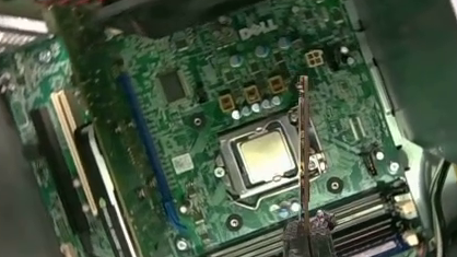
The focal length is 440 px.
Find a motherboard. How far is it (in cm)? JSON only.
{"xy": [161, 141], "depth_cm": 30.3}
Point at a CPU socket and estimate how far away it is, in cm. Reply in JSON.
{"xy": [260, 151], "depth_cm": 29.8}
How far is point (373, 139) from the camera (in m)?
0.306
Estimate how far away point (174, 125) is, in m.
0.303
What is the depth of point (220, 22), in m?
0.300
